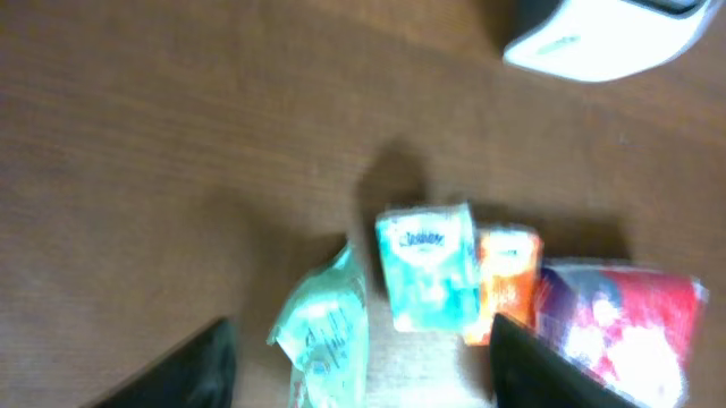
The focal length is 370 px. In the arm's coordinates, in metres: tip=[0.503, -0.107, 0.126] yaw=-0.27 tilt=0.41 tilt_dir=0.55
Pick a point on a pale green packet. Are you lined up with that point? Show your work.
Pale green packet: at (319, 332)
Spot straight below the gripper: (298, 224)
Gap right in the picture ≈ 0.004 m
Gap up in the picture ≈ -0.046 m
Picture right, in the arm's axes = (cos(yaw), sin(yaw)) = (cos(-0.27), sin(-0.27)) = (0.964, -0.267)
Picture up, in the arm's axes = (-sin(yaw), cos(yaw)) = (0.267, 0.964)
Move = gap right × picture right + gap up × picture up = 0.004 × (0.964, -0.267) + (-0.046) × (0.267, 0.964) = (-0.008, -0.045) m
New position = tip + move = (0.503, -0.107) + (-0.008, -0.045) = (0.495, -0.152) m
Length of the move = √((-0.008)² + (-0.045)²) = 0.046 m
Lined up (within 0.02 m)? 0.046 ≥ 0.02, so no
